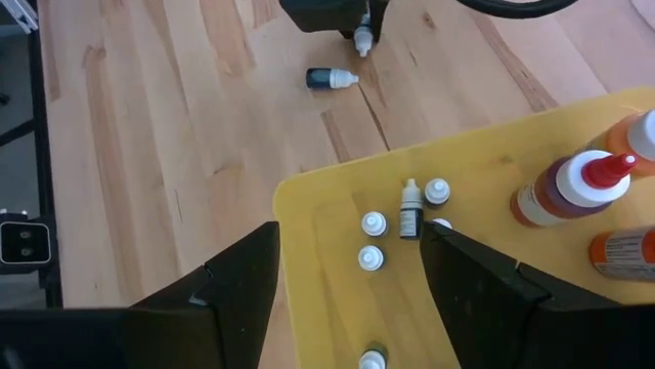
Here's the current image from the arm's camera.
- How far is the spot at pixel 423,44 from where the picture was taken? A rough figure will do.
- About 0.31 metres
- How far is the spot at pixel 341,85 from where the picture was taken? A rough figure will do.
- About 0.31 metres
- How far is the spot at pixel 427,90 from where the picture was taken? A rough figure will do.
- About 0.30 metres
